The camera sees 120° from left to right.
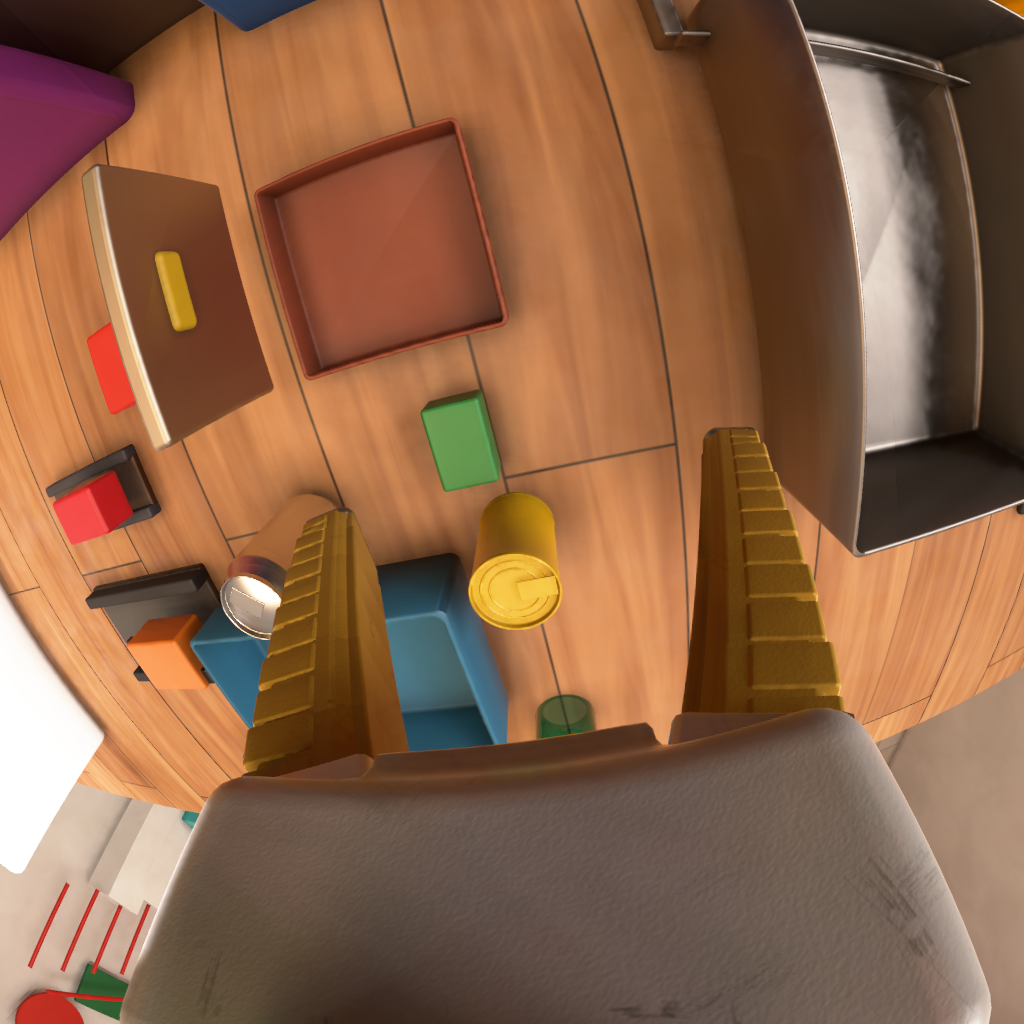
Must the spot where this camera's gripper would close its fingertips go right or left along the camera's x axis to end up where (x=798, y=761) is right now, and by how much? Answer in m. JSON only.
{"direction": "right", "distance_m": 0.022}

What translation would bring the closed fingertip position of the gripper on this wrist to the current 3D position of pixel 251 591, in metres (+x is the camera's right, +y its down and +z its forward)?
(-0.166, 0.052, 0.101)

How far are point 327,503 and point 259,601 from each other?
0.345 ft

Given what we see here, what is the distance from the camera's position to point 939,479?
27.0cm

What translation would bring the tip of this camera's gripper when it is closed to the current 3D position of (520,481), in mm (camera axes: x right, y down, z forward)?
(0, -19, 192)

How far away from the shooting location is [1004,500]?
0.728ft

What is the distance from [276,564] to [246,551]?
2.6 cm

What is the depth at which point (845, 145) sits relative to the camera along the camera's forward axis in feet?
0.749

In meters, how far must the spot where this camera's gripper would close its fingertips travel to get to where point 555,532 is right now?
0.213

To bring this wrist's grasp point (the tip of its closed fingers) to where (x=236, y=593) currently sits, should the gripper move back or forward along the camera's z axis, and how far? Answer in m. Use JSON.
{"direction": "forward", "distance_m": 0.101}

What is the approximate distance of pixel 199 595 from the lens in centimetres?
40.8

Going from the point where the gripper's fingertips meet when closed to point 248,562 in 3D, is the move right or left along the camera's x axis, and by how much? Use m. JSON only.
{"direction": "left", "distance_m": 0.168}

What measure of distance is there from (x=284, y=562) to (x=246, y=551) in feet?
0.092

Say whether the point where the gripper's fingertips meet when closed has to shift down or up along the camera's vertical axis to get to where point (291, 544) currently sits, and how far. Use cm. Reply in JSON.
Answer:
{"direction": "down", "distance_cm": 2.4}

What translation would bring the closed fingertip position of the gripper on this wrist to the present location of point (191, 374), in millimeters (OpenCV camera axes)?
(-148, -58, 10)

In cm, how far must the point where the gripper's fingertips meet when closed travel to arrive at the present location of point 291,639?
9.5

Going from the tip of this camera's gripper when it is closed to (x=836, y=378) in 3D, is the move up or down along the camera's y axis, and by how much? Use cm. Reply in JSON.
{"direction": "up", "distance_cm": 6.8}

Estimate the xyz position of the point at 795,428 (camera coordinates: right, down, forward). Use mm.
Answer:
(184, -54, 279)

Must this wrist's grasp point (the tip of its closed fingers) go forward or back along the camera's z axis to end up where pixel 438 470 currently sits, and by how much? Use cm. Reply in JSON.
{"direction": "forward", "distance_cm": 15.8}

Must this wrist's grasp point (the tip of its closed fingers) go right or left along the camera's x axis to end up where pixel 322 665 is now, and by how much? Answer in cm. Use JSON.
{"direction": "left", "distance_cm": 4.3}
